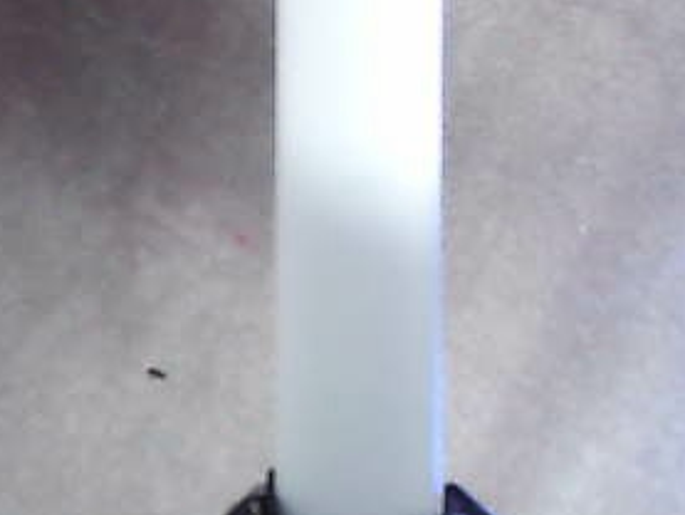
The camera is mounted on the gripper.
Which is at less depth: the spot at 616,199 or the spot at 327,330?
Options: the spot at 616,199 | the spot at 327,330
the spot at 327,330
Quick one: depth of the spot at 567,491?
Options: 2813 mm | 615 mm | 288 mm | 1315 mm
288 mm
i need the depth for the spot at 38,382
Options: 184 mm | 306 mm | 67 mm | 111 mm
306 mm
How far back from the lens is the spot at 228,404?
Options: 619 mm | 144 mm | 299 mm
299 mm
